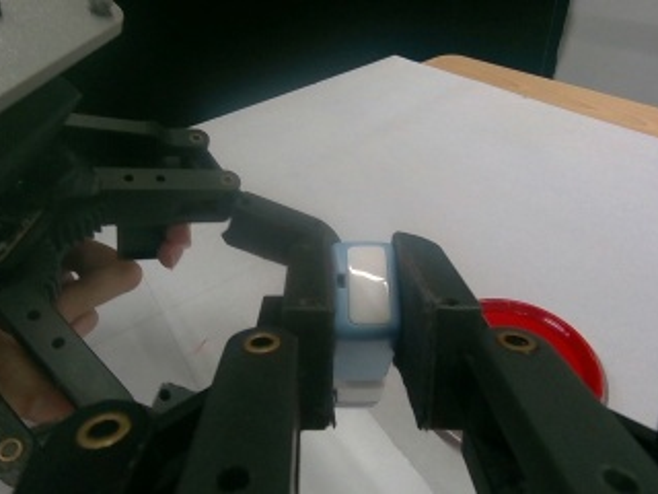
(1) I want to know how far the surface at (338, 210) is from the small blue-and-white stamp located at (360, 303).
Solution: 243 mm
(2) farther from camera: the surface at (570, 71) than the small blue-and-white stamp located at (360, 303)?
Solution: yep
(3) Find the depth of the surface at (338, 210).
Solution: 329 mm
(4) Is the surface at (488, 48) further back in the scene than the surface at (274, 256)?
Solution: yep
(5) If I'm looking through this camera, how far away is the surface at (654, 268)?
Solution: 253 mm
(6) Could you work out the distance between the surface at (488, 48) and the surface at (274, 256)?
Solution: 1238 mm
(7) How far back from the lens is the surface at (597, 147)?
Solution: 356 mm
